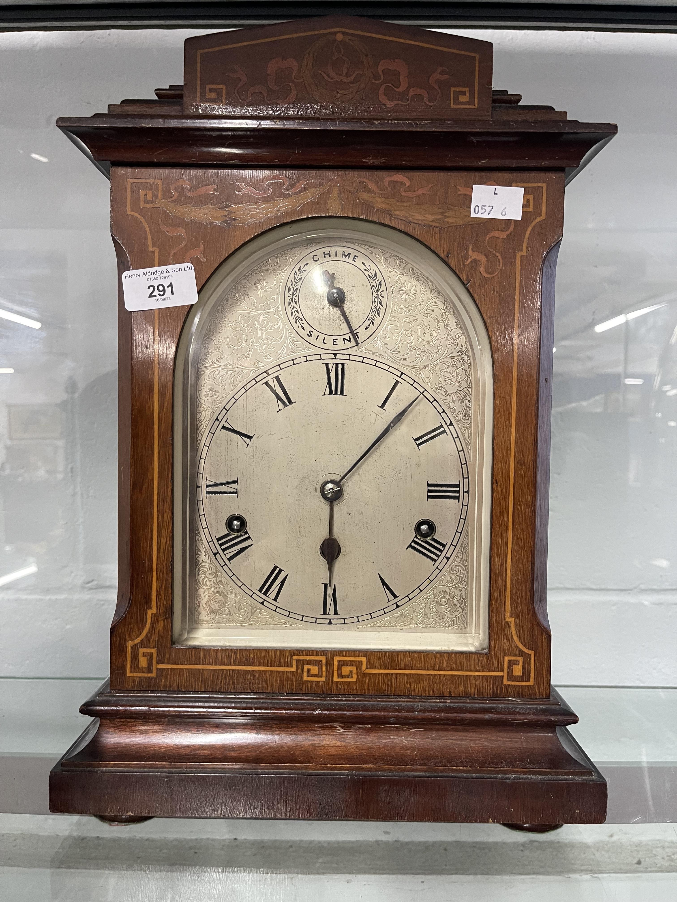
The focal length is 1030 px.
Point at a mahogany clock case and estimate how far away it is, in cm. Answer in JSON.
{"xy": [505, 271], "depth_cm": 55.3}
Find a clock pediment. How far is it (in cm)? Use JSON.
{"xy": [337, 70], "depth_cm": 54.6}
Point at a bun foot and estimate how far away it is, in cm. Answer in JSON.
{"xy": [533, 827], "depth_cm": 55.8}
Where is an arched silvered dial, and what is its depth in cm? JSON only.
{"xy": [333, 446], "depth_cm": 56.7}
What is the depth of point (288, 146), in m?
0.55
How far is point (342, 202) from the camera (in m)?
0.55
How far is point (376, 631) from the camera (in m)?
0.57
